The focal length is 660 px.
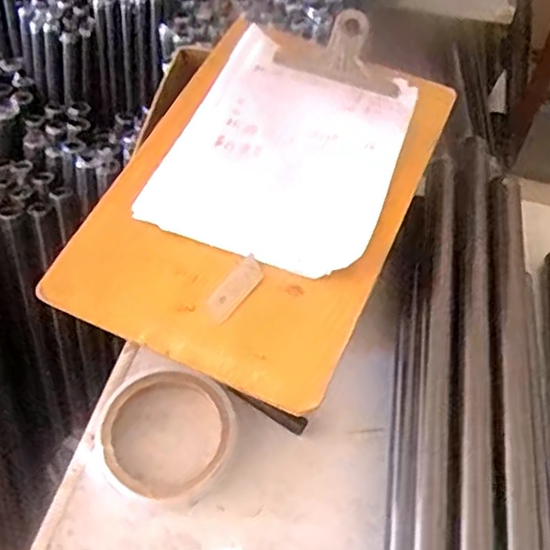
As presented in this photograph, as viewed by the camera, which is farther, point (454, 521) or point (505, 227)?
point (505, 227)

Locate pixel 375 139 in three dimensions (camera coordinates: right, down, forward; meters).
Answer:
(0.073, -0.097, 0.473)

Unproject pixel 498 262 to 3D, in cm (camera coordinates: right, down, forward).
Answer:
(16.2, -0.9, 47.4)

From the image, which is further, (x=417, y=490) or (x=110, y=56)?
(x=110, y=56)

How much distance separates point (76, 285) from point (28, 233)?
30.2 cm

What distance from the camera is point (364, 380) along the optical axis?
1.612 ft

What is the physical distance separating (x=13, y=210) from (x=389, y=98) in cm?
41.4

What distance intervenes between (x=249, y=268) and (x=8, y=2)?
49.0 centimetres

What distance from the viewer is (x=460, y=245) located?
0.480 meters

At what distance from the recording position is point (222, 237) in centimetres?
43.6

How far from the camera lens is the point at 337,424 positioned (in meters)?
0.484

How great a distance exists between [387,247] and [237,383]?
133mm

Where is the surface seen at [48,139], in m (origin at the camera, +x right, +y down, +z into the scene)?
(-0.246, -0.147, 0.720)

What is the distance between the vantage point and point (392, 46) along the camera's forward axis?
2.376ft

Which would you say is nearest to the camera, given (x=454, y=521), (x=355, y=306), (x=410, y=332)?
(x=454, y=521)

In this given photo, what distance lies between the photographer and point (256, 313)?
1.348 feet

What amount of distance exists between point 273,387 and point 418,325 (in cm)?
12.7

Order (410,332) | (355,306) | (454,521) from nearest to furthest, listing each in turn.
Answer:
1. (454,521)
2. (355,306)
3. (410,332)

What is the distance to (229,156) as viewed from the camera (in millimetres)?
467

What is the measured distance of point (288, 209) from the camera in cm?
44.8

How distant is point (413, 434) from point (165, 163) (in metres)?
0.244

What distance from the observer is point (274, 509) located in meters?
0.457

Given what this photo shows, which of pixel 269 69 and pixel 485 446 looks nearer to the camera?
pixel 485 446
